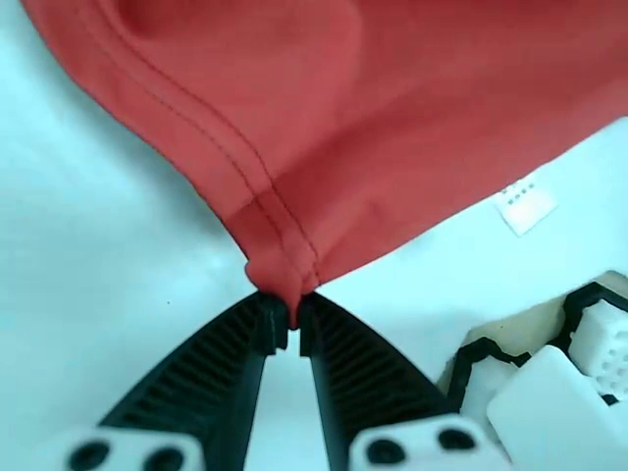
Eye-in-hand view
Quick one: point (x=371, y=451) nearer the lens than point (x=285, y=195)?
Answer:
yes
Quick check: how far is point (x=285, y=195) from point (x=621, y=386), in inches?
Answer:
7.5 inches
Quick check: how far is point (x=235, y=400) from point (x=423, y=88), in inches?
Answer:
4.3 inches
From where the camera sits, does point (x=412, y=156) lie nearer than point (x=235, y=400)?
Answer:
no
